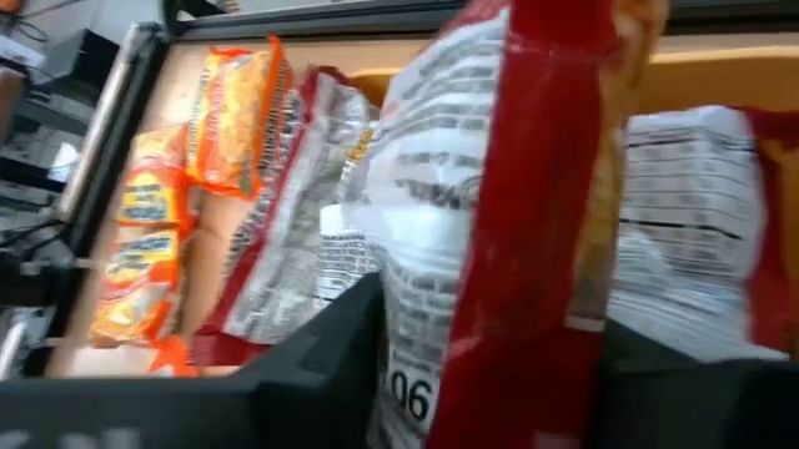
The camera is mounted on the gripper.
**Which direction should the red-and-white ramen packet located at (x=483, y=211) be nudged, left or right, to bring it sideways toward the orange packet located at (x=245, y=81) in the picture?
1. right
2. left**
2

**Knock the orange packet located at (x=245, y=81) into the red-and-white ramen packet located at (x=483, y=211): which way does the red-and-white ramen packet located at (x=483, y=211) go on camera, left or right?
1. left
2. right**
2

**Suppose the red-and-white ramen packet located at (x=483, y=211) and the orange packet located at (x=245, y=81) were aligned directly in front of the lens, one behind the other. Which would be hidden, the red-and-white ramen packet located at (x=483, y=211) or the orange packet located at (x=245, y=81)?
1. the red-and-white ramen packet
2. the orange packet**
2

